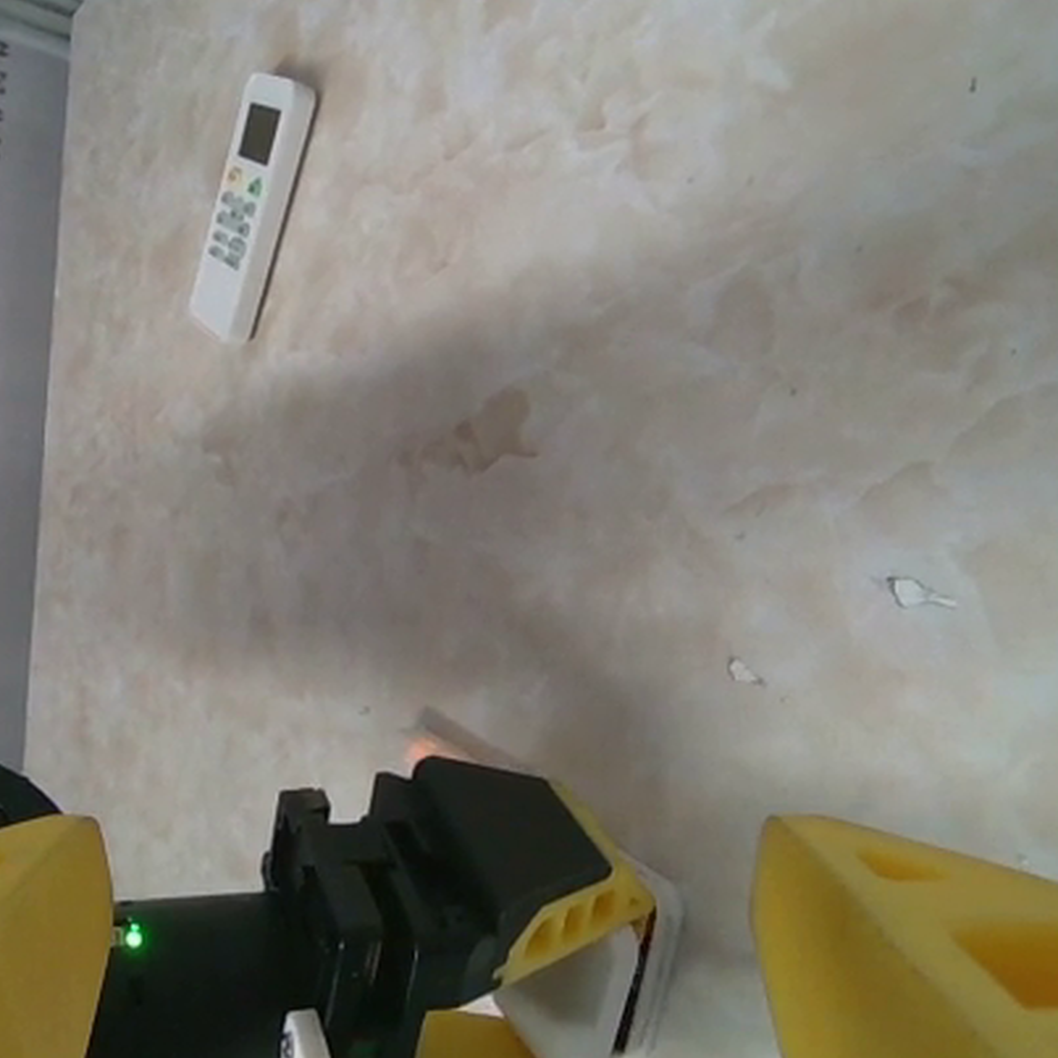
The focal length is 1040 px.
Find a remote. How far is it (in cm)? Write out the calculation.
Position in the image: (234, 261)
Endpoints: (216, 335), (285, 79)
Apparent size = √((285 − 216)² + (335 − 79)²) = 265 px
Real size ≈ 12.8 cm
Depth = focal length × real size / apparent size = 1040 × 12.8 / 265 = 50.2 cm
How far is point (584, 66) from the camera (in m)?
0.349
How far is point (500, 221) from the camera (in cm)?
37.7
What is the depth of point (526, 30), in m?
0.376
